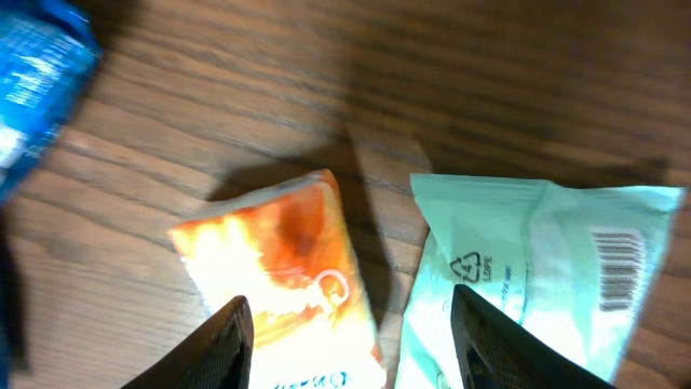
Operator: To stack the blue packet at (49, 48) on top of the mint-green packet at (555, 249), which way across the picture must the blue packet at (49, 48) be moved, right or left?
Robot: Right
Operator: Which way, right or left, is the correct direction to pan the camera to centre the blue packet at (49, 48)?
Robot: Left
